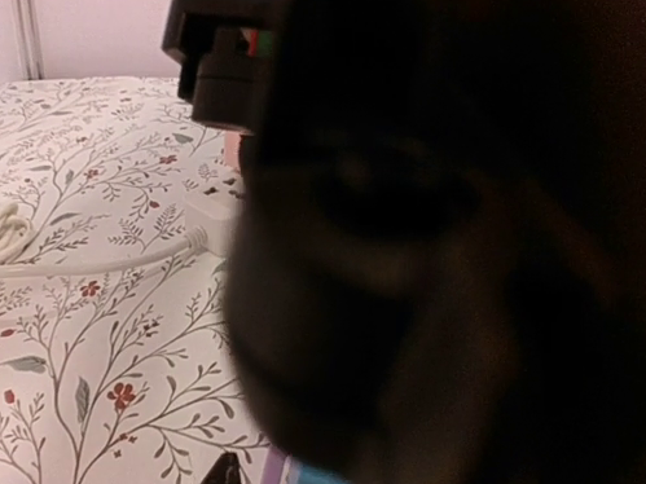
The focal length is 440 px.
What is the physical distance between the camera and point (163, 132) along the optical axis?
1.474 ft

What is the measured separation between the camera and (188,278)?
27.4 cm

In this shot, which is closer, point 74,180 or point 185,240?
point 185,240

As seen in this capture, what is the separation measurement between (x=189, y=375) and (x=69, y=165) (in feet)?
0.938

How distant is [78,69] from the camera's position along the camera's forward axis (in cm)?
68.1

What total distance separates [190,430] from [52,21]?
77.9 centimetres

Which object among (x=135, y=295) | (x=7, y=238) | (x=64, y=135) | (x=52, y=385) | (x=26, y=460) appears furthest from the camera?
(x=64, y=135)

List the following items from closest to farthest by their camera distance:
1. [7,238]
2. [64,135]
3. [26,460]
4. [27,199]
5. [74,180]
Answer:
[26,460] → [7,238] → [27,199] → [74,180] → [64,135]

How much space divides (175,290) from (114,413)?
0.093 m

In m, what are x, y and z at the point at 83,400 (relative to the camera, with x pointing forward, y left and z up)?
(0.193, 0.122, -0.081)

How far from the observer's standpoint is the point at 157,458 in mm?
176

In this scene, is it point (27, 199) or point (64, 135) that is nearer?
point (27, 199)

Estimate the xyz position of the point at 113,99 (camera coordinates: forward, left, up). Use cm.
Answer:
(53.3, 28.4, 19.5)

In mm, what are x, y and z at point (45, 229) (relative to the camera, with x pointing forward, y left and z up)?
(301, 218, 10)

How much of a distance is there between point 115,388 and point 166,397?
0.093 feet

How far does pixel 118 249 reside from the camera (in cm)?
29.0

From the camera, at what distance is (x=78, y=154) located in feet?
1.314

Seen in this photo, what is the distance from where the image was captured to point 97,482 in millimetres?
161

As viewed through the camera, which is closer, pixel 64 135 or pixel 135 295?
pixel 135 295

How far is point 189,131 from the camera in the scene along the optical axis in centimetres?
45.5

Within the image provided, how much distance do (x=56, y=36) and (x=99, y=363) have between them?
0.713 meters

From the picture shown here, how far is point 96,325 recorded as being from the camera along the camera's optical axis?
0.235m

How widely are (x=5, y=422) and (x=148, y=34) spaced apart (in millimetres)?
652
